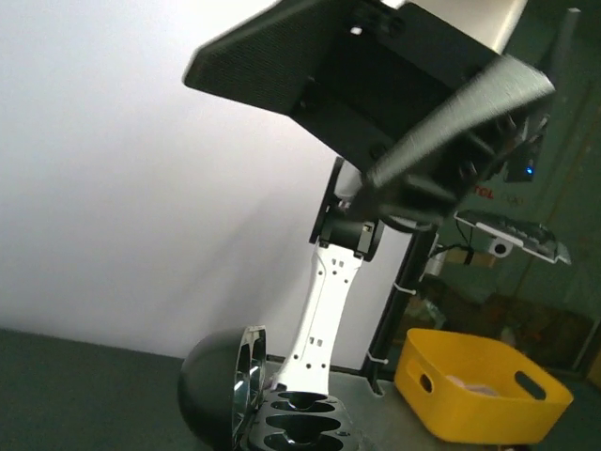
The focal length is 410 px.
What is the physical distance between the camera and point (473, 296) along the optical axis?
117.90 inches

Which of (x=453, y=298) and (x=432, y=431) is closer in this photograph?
(x=432, y=431)

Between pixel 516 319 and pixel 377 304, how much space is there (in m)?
2.76

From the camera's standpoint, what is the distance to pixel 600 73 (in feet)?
8.47

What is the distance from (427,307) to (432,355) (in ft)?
7.59

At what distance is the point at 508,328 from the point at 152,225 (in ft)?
10.25

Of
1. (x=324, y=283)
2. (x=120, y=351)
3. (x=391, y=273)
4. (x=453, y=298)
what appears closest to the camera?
(x=324, y=283)

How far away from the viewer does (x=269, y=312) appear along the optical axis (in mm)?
780

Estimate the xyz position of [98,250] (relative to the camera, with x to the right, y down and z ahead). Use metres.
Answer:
(-0.342, 0.042, 0.686)

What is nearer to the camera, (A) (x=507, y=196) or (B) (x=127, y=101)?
(B) (x=127, y=101)

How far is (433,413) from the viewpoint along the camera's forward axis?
0.71 m

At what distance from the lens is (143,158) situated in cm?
66.4

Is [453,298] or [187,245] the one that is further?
[453,298]

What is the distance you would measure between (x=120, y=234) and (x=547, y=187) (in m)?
2.86

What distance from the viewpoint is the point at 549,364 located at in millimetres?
3253

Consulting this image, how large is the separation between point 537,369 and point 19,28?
1117mm

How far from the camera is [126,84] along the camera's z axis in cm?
62.9

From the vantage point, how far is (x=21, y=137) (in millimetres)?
621

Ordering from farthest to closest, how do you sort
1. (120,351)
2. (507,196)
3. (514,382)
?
(507,196)
(514,382)
(120,351)

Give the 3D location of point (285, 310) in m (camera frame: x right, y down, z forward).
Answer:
(-0.030, 0.164, 0.786)

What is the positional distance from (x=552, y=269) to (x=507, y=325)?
53.0 cm

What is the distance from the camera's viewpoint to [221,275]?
0.74m

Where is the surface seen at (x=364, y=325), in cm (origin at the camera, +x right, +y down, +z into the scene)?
(13.1, 20.4, 83.1)
